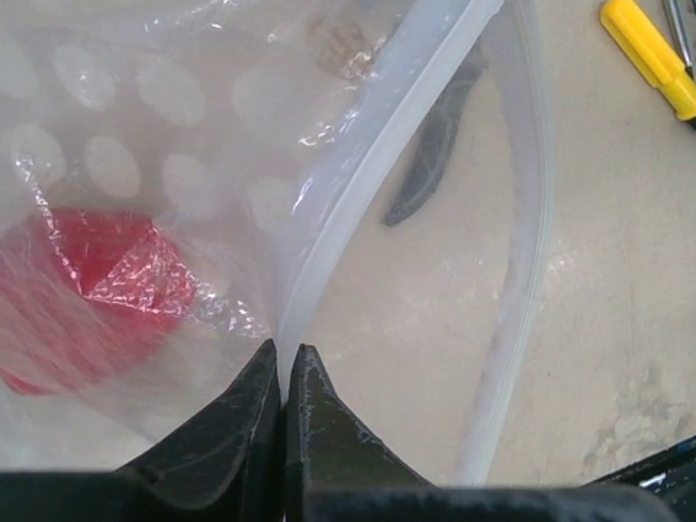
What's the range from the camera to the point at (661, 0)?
roughly 36 cm
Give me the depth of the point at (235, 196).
roughly 31 cm
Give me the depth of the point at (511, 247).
roughly 36 cm
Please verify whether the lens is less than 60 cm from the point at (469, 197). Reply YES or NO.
YES
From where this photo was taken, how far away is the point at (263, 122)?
roughly 31 cm
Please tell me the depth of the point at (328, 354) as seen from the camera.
roughly 35 cm
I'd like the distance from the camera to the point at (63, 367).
roughly 31 cm
